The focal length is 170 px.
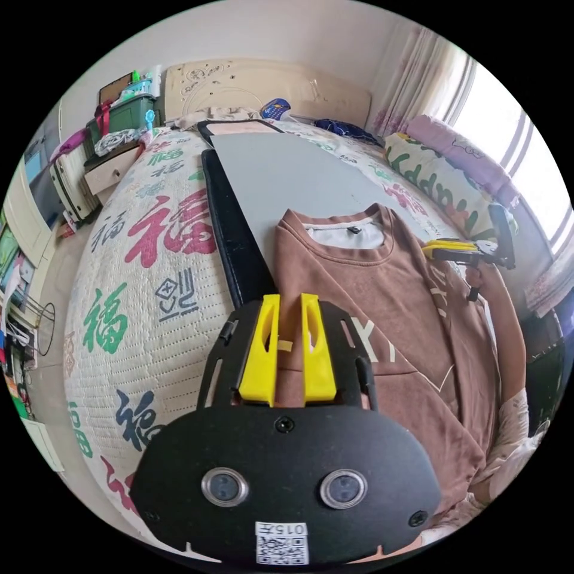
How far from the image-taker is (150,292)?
17.3cm

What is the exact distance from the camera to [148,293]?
0.171m

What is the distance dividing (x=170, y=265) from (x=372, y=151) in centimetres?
141.6

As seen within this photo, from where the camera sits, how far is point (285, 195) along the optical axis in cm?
28.7

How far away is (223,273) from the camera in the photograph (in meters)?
0.195

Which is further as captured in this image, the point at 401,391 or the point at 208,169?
the point at 208,169

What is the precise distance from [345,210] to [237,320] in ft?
1.001

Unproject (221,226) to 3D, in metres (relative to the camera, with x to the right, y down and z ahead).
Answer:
(-0.100, -0.099, 0.225)

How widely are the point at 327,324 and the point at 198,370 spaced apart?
5.29 inches

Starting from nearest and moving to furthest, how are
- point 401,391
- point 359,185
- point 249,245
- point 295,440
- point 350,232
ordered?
point 295,440
point 401,391
point 249,245
point 350,232
point 359,185

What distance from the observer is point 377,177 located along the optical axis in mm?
494

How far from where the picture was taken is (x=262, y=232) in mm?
228

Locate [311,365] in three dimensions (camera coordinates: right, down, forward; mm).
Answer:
(10, 33, 72)

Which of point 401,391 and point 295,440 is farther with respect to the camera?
point 401,391

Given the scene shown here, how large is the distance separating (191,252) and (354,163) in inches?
27.51

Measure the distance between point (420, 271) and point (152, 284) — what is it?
0.420 meters

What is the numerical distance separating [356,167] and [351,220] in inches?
17.40

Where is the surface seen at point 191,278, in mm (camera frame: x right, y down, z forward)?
(-122, -18, 187)

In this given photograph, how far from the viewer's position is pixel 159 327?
0.155 m

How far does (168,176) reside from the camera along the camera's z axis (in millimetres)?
316

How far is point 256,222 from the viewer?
0.779 feet

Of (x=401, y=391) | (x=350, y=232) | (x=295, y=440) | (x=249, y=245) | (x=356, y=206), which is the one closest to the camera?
(x=295, y=440)
